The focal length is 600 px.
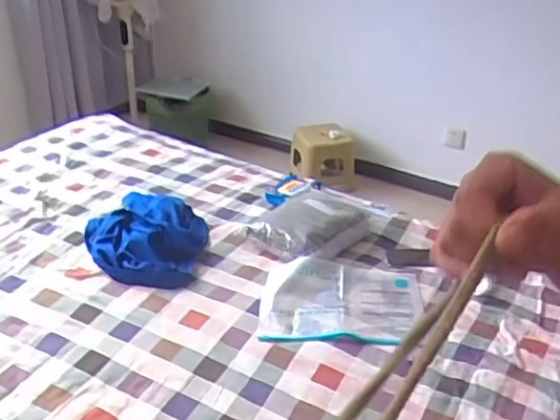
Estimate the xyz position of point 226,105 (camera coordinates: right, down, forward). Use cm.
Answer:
(-21.9, -42.9, 248.9)

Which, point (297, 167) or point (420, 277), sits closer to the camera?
point (420, 277)

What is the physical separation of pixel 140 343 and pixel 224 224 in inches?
16.08

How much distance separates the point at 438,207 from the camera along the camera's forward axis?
7.992 ft

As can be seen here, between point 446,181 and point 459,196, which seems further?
point 446,181

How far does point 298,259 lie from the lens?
131.7cm

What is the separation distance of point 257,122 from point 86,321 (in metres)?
1.52

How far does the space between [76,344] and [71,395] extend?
111 mm

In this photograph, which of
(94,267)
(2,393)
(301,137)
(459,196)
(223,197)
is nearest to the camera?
(459,196)

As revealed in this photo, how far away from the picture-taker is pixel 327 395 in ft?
3.44

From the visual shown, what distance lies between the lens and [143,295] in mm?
1230

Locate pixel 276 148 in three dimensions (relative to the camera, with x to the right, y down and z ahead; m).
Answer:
(-0.017, -0.276, 2.713)

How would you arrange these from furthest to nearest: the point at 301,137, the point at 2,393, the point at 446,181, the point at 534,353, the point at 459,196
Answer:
the point at 446,181 → the point at 301,137 → the point at 534,353 → the point at 2,393 → the point at 459,196

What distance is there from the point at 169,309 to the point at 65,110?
150.1 centimetres

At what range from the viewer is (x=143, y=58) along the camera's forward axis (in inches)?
105.03

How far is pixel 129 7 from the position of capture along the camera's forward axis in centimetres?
235.2

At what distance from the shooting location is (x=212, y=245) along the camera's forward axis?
138.5 centimetres

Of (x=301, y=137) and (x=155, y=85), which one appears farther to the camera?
(x=155, y=85)

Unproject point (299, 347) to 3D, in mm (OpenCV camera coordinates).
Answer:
(36, 259, 1134)

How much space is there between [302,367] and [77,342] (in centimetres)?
42.0

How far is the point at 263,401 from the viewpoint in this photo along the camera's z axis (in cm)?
102.5

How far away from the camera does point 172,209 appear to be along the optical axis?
1.39 meters

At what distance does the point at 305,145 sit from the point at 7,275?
4.401ft
